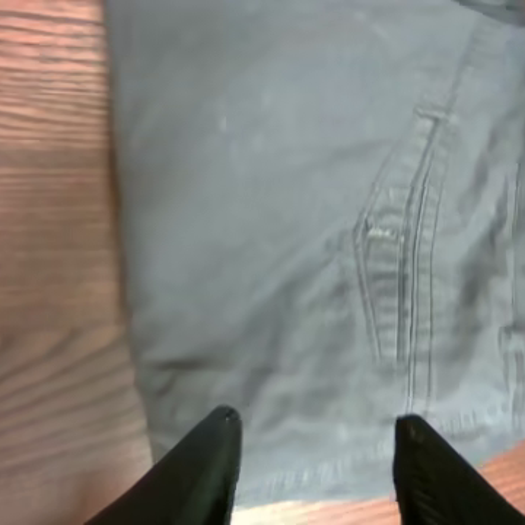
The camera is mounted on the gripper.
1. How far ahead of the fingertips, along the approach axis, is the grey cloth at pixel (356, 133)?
198 mm
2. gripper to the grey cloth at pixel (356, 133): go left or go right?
Right
